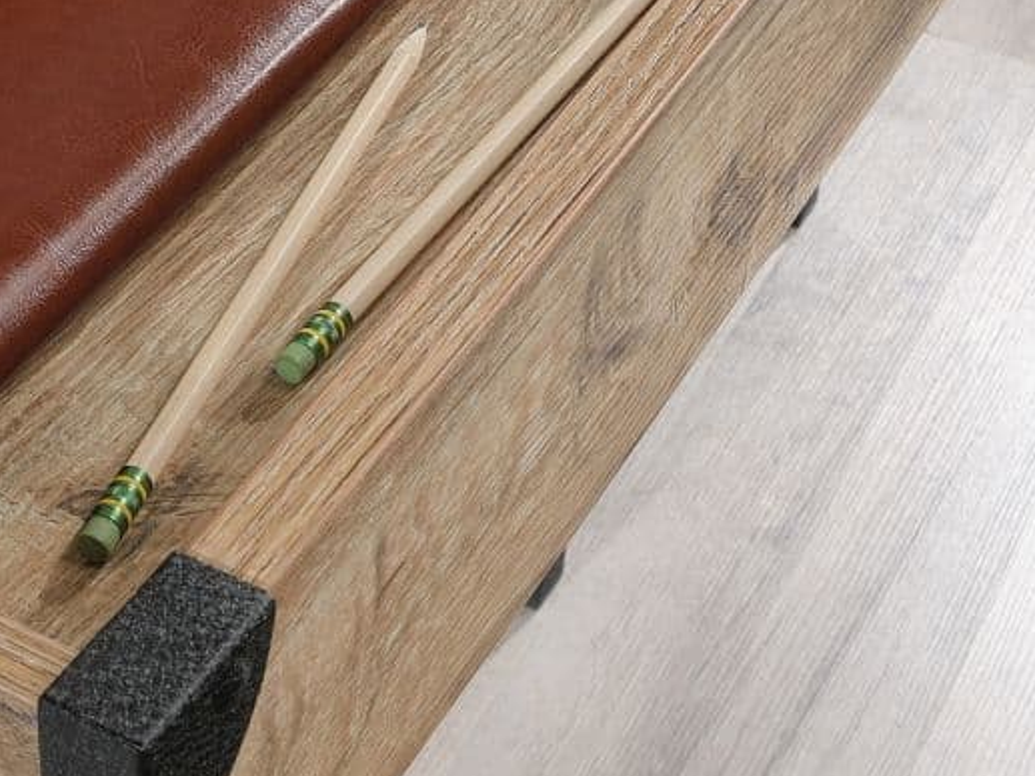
Measure the straight-line distance from the wooden pencil at [241, 313] to the drawer front panel at [661, 201].
Answer:
Looks like 10.8 centimetres.
Please report how much more distance separates the camera from point [923, 97] than from the wooden pencil at [241, 313].
Answer:
by 84.6 centimetres
camera to point [235, 557] distance pls
Answer:
79.0 centimetres from the camera.
i need the depth for the drawer front panel
Answer:
Roughly 93.8 centimetres from the viewpoint.
